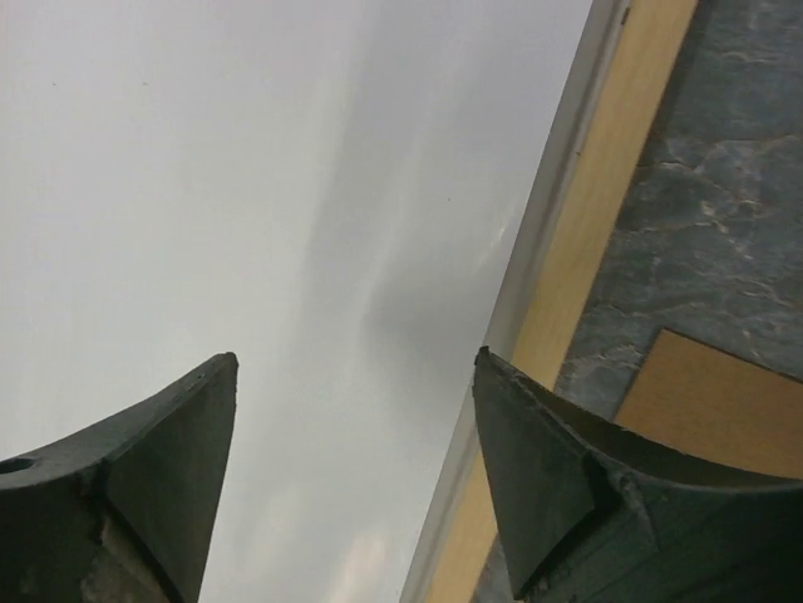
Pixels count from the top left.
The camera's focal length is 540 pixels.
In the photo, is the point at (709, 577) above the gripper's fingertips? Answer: no
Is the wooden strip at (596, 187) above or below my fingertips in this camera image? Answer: above
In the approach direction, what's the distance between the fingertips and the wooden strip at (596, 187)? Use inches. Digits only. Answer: 1.7
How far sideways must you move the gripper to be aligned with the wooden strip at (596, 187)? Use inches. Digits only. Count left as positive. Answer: -2.7
